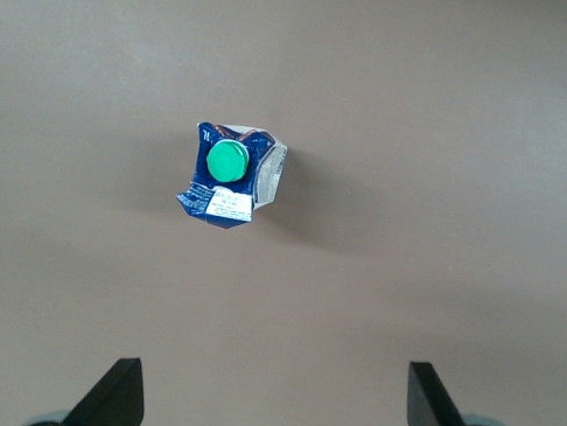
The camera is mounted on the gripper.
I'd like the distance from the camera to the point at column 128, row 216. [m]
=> Approximately 0.578m.
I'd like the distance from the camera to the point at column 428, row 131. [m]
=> Approximately 0.534m.
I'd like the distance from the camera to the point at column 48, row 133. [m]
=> Approximately 0.571m.
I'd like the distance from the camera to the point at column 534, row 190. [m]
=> Approximately 0.534m.
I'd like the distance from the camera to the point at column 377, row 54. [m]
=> Approximately 0.526m.
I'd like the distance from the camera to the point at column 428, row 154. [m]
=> Approximately 0.538m.
